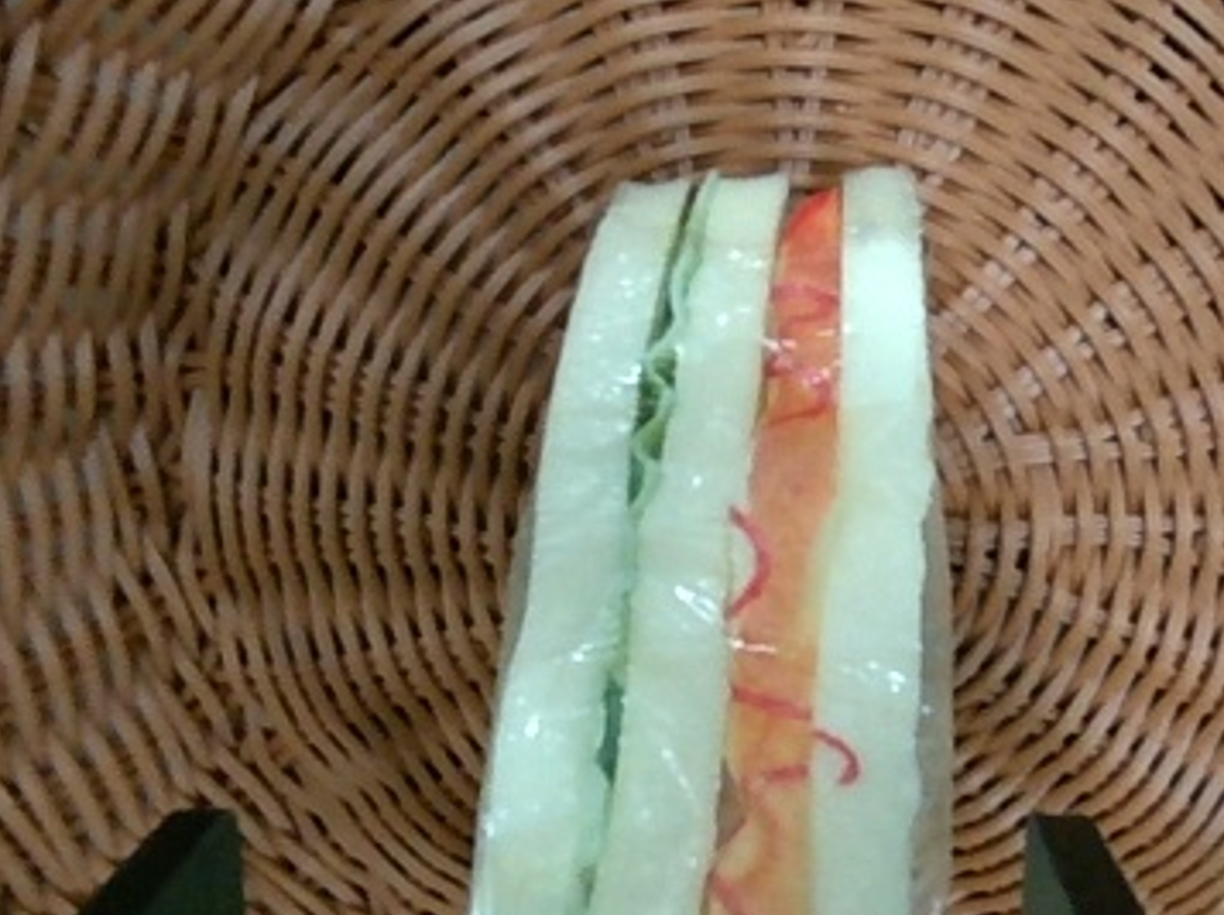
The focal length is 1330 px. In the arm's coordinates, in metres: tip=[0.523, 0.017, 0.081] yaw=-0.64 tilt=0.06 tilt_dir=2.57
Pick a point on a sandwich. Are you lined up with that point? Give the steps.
Sandwich: pixel (718, 700)
Spot straight below the gripper: (644, 834)
Offset right in the image ≈ 0.010 m
Offset up in the image ≈ 0.020 m
Image right, in the arm's axes = (cos(yaw), sin(yaw)) = (cos(-0.64), sin(-0.64)) = (0.802, -0.597)
Image up, in the arm's axes = (-sin(yaw), cos(yaw)) = (0.597, 0.802)
Move = offset right × image right + offset up × image up = 0.010 × (0.802, -0.597) + 0.020 × (0.597, 0.802) = (0.020, 0.010) m
New position = tip + move = (0.523, 0.017) + (0.020, 0.010) = (0.543, 0.027) m
Length of the move = √(0.020² + 0.010²) = 0.022 m
Lined up (within 0.02 m)? 0.022 ≥ 0.02, so no
